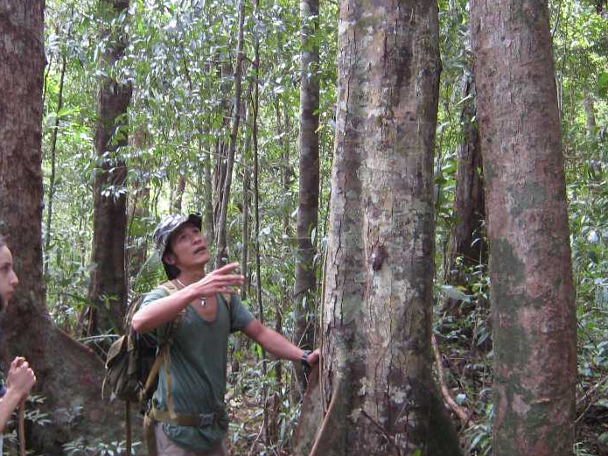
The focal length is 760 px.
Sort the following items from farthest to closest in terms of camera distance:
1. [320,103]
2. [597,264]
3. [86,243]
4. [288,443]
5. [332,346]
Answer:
[86,243] → [320,103] → [597,264] → [288,443] → [332,346]

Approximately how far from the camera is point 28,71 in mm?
5994

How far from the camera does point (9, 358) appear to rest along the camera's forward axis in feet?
19.1

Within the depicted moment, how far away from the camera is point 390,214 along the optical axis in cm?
347

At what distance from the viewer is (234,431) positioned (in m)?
5.43

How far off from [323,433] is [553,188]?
1.47 m

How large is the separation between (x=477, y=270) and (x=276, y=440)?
2.21 metres

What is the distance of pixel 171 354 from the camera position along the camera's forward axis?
157 inches

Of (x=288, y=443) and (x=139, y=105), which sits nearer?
(x=288, y=443)

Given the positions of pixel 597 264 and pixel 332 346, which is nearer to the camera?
pixel 332 346

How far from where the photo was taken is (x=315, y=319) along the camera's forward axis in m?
5.63

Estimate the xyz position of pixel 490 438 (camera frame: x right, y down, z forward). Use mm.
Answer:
(906, 1023, 3829)

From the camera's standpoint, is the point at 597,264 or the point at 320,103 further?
the point at 320,103

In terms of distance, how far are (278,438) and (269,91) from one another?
12.1 feet

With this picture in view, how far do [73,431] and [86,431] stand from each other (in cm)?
10

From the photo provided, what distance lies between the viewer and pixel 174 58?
6362 millimetres

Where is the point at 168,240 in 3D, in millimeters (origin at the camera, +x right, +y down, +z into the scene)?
(-737, 65, 4075)

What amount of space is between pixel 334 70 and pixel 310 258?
5.91 ft

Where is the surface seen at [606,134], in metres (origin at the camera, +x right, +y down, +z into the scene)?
(3.09, -0.97, 7.94)

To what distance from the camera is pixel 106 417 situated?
21.1ft

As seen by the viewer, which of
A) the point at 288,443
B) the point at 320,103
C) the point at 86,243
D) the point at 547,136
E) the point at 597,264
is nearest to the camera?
the point at 547,136

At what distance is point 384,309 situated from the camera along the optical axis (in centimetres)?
348

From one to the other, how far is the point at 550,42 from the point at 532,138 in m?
0.43
